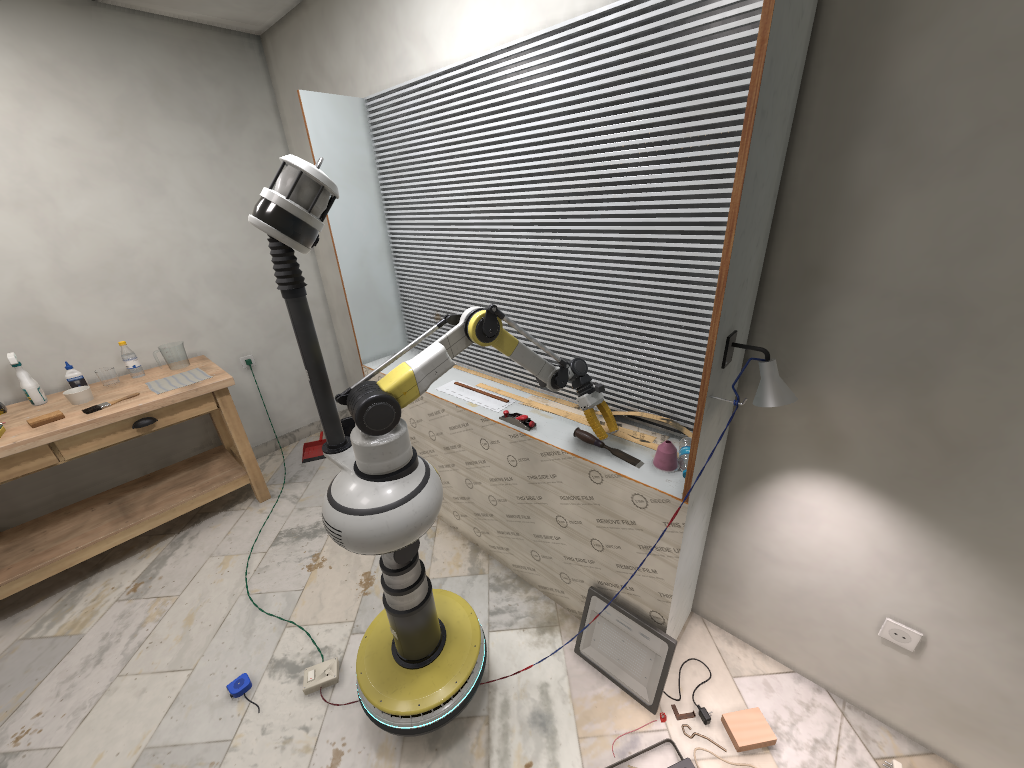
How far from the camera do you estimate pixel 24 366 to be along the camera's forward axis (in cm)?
209.2

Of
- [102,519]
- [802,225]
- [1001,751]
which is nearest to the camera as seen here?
[802,225]

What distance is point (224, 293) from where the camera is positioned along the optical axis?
2659mm

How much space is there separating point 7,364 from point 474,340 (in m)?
2.653

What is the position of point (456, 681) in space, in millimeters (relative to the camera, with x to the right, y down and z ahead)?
(-185, 994, 1333)

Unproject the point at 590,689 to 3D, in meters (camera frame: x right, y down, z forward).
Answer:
(0.300, 1.168, 1.526)

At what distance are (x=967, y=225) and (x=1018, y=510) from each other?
2.314 feet

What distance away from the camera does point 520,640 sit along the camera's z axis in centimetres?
170.8

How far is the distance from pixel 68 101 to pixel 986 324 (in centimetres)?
368.1

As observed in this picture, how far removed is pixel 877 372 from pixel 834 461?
11.76 inches

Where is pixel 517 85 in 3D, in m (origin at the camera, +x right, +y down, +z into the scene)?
(0.020, -1.064, 1.423)

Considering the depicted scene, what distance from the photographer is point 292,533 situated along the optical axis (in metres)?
2.342

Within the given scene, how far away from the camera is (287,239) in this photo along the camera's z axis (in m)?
0.924

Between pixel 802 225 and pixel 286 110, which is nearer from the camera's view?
pixel 802 225

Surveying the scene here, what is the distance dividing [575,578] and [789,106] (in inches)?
66.92

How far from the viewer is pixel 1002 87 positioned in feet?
2.556

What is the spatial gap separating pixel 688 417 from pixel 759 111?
948 millimetres

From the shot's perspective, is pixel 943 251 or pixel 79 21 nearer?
pixel 943 251

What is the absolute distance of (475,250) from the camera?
1.850 meters

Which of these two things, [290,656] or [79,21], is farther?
[79,21]

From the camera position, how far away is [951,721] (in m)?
1.238

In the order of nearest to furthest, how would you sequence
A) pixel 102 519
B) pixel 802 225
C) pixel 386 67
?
pixel 802 225 → pixel 386 67 → pixel 102 519

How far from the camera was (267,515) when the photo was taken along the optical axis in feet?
8.174
